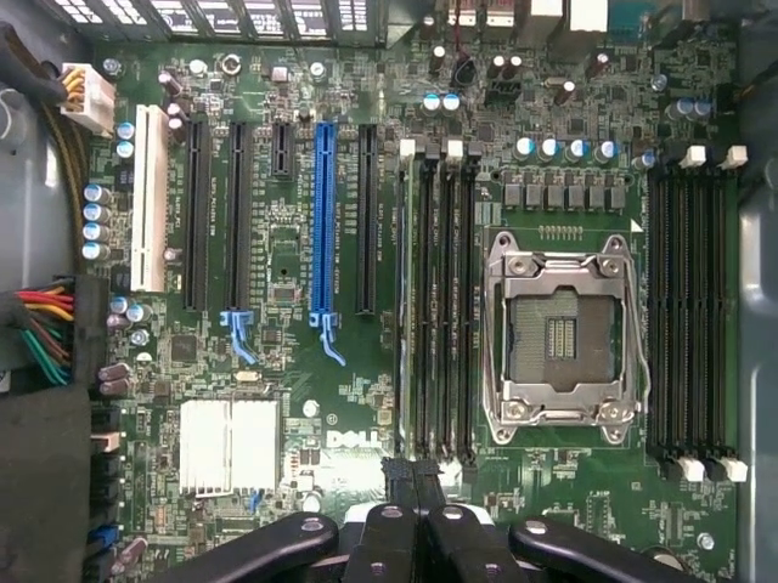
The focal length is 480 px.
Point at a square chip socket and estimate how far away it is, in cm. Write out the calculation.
Location: (565, 363)
Edges: (565, 253), (565, 425)
Size in pixels = 425 − 253 = 172 px
Physical size ≈ 8.4 cm
Depth = focal length × physical size ÷ size in pixels = 480 × 8.4 ÷ 172 = 23.4 cm
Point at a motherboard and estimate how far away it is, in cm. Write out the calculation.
Location: (446, 245)
Edges: (114, 295), (735, 297)
Size in pixels = √((735 − 114)² + (297 − 295)²) = 621 px
Physical size ≈ 30.7 cm
Depth = focal length × physical size ÷ size in pixels = 480 × 30.7 ÷ 621 = 23.7 cm
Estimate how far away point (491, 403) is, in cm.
23.3
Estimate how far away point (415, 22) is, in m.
0.23
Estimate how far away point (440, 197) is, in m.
0.23
